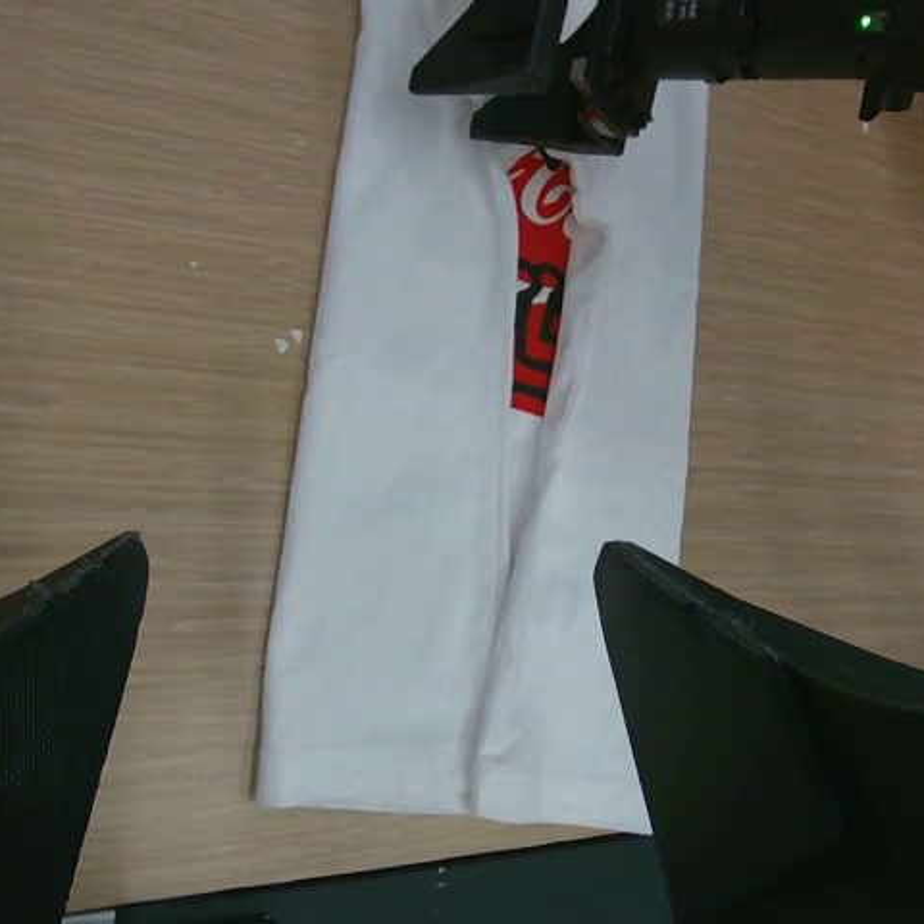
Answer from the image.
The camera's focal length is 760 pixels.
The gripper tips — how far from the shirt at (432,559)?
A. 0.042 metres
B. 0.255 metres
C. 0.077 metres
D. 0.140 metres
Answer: B
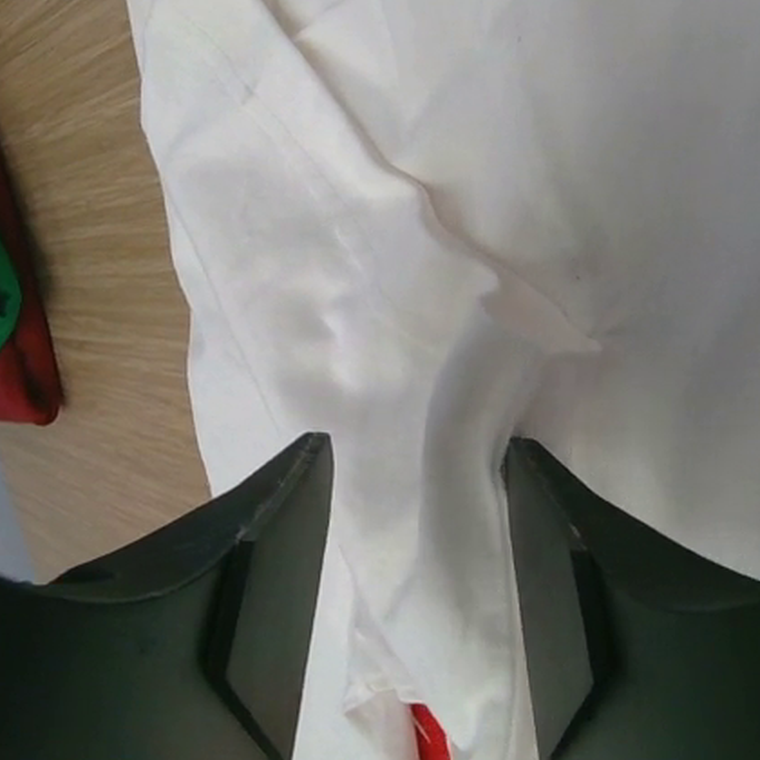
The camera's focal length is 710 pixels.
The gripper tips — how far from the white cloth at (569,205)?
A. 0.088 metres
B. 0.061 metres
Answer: B
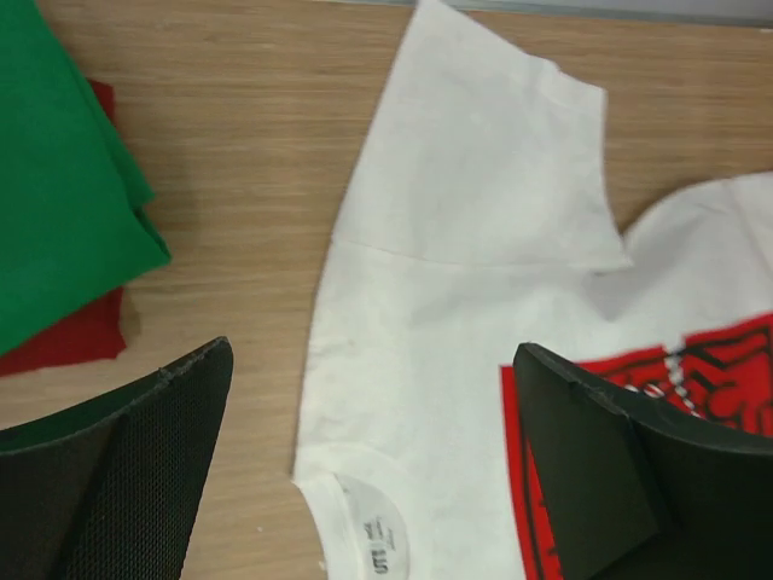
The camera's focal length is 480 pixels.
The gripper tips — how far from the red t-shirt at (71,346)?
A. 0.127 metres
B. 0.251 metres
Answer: B
